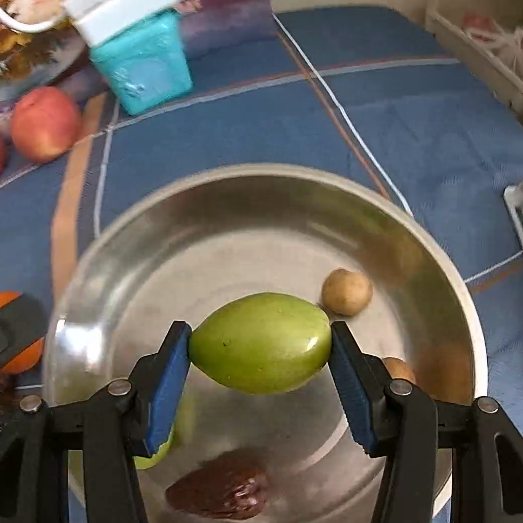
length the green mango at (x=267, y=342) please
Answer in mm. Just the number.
50

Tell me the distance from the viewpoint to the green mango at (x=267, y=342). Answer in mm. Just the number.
97

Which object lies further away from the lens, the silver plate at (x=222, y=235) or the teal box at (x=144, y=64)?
teal box

